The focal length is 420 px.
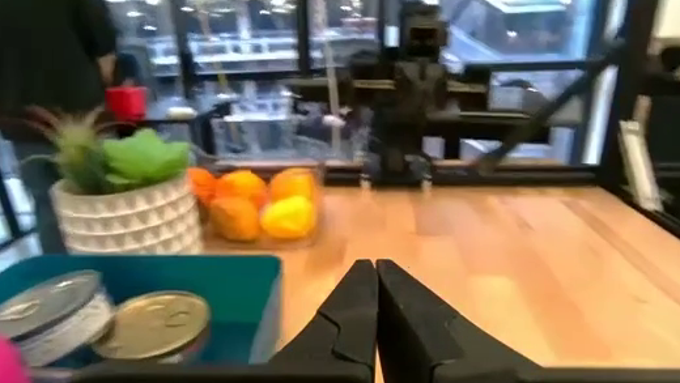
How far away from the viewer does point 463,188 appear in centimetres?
63.1

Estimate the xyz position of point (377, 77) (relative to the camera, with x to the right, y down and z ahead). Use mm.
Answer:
(49, -149, 563)

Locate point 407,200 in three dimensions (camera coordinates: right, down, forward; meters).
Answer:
(0.093, 0.013, 0.592)

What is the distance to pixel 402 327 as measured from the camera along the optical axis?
7.3cm

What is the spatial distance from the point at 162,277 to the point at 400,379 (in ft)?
1.19

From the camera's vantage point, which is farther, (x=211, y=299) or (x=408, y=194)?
(x=408, y=194)

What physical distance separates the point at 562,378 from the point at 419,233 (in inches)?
18.64

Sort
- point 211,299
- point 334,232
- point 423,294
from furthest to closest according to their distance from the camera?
point 334,232 → point 211,299 → point 423,294

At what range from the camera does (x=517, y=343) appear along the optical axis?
329 mm

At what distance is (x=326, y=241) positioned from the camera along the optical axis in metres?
0.49

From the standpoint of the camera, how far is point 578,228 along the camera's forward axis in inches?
20.09

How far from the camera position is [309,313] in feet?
1.20

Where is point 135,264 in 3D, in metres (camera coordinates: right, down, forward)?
(-0.191, 0.068, 0.386)

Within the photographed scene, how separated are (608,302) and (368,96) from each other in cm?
35.6

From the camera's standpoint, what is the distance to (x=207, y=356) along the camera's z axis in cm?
32.0

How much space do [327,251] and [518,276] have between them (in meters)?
0.20

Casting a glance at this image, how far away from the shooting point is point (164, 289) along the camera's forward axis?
0.39 metres

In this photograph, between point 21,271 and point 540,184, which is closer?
point 21,271

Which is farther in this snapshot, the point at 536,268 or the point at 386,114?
the point at 386,114

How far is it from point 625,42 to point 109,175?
28.41 inches

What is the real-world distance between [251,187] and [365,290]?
482 mm

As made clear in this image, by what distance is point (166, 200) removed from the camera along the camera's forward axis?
41.4 centimetres

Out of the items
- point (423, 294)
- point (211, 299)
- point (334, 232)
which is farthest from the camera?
point (334, 232)
